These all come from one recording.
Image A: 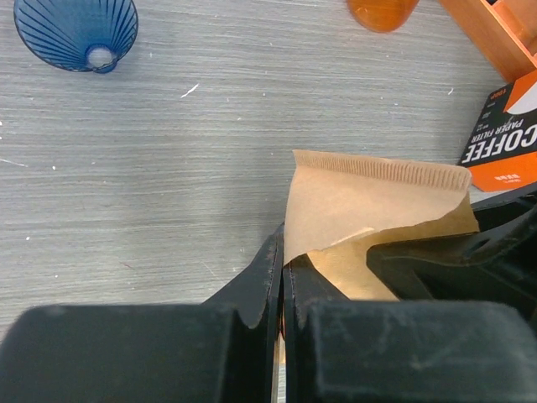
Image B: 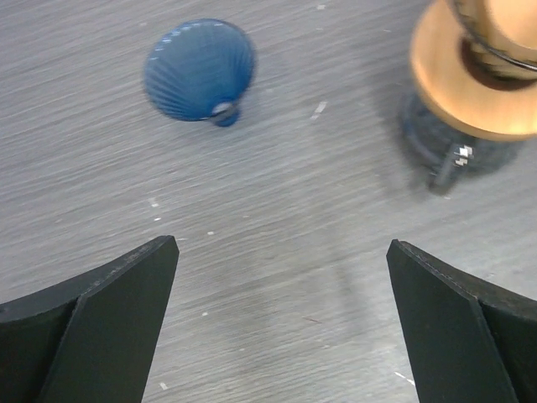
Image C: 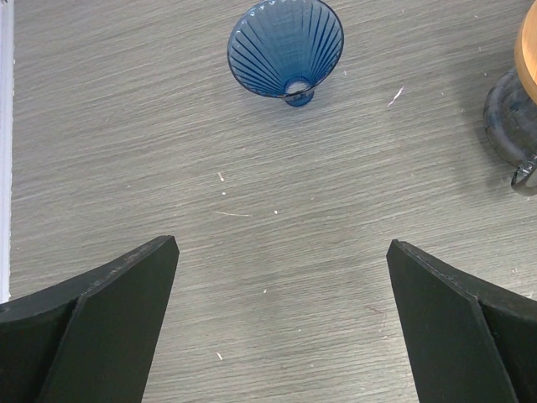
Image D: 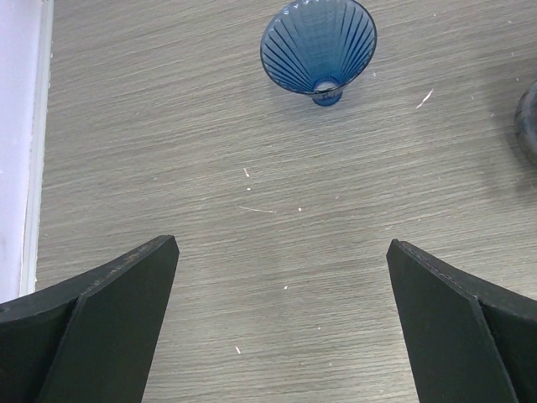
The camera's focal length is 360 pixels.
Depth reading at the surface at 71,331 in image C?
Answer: 78mm
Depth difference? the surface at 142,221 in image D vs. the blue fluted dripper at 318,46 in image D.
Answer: 53mm
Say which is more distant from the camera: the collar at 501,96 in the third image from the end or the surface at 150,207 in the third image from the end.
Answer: The surface at 150,207 in the third image from the end
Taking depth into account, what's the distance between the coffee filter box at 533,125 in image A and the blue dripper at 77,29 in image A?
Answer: 463mm
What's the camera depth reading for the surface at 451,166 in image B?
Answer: 252mm
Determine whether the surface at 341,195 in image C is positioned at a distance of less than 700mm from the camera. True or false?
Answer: True
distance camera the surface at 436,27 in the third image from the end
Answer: 243mm
